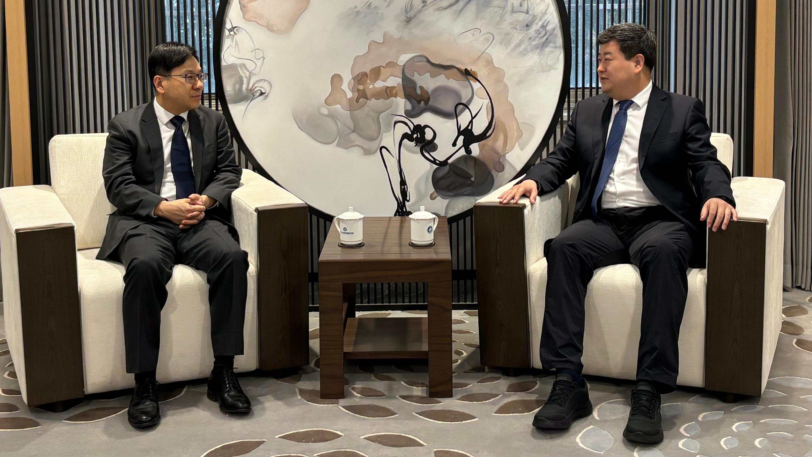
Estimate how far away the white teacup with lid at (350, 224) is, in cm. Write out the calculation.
Endpoints: (349, 206), (349, 247)
Real size ~ 13.6 cm
Size in pixels = 247 - 206 = 41 px
Focal length ~ 770 px
Depth = focal length * real size / size in pixels = 770 * 13.6 / 41 = 255.4 cm
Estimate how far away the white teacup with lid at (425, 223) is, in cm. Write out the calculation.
Endpoints: (422, 205), (422, 246)
Real size ~ 13.6 cm
Size in pixels = 246 - 205 = 41 px
Depth = focal length * real size / size in pixels = 770 * 13.6 / 41 = 255.4 cm
